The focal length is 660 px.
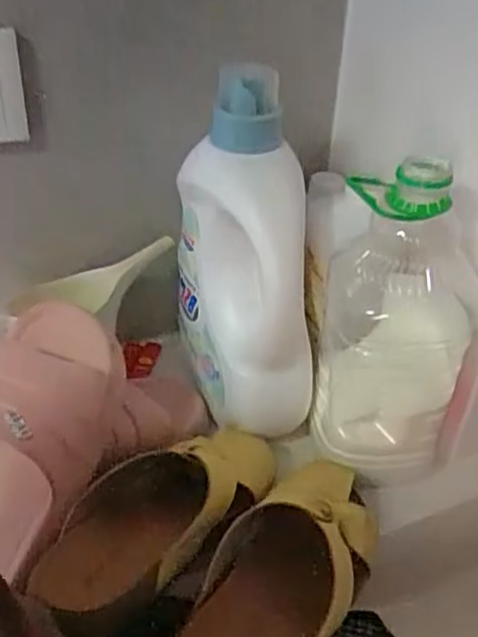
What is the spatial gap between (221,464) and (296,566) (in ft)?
0.347

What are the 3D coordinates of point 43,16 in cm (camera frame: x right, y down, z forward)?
(-14.8, -22.9, 51.6)

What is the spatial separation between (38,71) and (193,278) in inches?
8.66

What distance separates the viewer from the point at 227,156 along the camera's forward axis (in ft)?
1.814

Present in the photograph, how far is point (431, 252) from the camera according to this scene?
1.721 feet

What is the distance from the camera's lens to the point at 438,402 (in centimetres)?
53.7

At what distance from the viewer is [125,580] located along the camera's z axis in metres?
0.435

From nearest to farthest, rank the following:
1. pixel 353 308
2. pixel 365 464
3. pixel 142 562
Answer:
pixel 142 562
pixel 353 308
pixel 365 464

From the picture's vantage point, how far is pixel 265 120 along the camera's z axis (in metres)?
0.529

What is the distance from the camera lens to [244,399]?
1.955ft

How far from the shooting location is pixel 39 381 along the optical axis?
1.612ft

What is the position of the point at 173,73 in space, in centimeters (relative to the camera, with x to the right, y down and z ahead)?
(-4.9, -18.5, 50.9)

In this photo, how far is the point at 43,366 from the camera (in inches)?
20.11

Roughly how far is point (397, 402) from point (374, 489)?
9.7 cm

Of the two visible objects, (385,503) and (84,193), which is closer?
(385,503)

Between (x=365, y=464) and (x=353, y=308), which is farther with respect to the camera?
(x=365, y=464)

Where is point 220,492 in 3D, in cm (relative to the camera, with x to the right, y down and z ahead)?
(-1.5, 13.6, 51.0)

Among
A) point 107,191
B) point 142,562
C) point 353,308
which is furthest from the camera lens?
point 107,191

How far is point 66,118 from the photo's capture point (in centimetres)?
61.6

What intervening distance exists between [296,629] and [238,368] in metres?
0.217

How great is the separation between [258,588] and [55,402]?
0.657 ft

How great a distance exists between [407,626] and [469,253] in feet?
1.178
